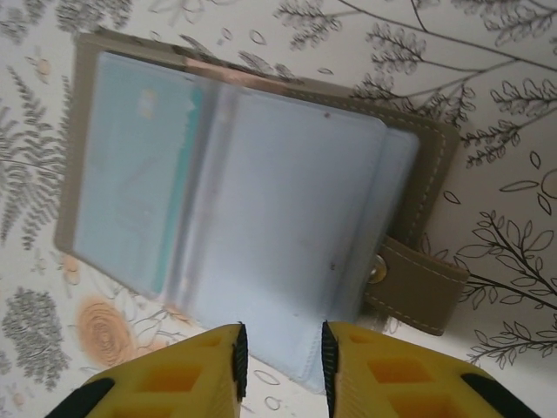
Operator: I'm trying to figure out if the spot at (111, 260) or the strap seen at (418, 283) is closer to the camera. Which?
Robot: The strap seen at (418, 283)
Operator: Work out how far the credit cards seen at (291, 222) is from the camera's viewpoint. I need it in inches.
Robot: Approximately 4.5in
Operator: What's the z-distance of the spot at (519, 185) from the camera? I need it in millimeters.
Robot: Approximately 98mm
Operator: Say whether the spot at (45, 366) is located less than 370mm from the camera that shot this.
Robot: Yes
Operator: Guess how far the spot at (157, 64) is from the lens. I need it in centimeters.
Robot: Approximately 13.5cm
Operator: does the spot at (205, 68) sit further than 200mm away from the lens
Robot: No
